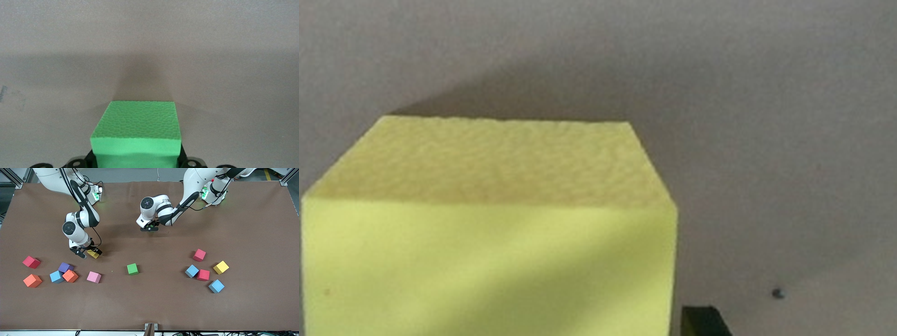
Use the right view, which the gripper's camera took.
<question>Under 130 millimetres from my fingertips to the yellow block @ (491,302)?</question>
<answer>yes</answer>
